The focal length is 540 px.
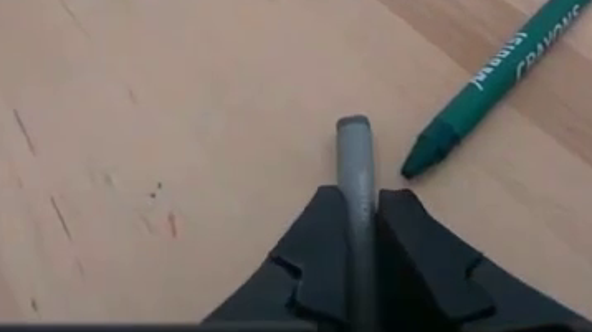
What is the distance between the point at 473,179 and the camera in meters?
0.118

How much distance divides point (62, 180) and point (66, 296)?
26 mm

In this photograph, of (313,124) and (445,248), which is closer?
(445,248)

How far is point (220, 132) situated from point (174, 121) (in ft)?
0.038

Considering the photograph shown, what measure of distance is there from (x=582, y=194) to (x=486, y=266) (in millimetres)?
57

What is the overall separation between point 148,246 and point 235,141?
0.030m

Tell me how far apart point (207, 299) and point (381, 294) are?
34mm

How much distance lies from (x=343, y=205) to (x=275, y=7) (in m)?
0.071

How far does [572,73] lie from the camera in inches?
5.20

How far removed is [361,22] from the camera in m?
0.142

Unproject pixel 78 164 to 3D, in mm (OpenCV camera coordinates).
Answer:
(-49, -1, 123)

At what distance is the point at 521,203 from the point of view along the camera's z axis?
0.115m

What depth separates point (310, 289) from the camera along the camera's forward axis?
0.067 metres

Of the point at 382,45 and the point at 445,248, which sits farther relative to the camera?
the point at 382,45

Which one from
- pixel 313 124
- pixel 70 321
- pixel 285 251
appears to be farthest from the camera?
pixel 313 124

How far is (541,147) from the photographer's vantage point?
0.122 metres

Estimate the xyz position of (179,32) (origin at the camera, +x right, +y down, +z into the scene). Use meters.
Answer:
(-0.031, -0.036, 0.141)

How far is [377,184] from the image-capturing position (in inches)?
4.66

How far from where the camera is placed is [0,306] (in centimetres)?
10.8

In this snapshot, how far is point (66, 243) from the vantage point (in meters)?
0.114

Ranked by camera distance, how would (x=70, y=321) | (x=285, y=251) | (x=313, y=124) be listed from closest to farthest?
(x=285, y=251), (x=70, y=321), (x=313, y=124)

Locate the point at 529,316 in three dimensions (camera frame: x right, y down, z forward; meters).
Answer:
(0.026, 0.017, 0.061)

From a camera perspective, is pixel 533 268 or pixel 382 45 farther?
pixel 382 45
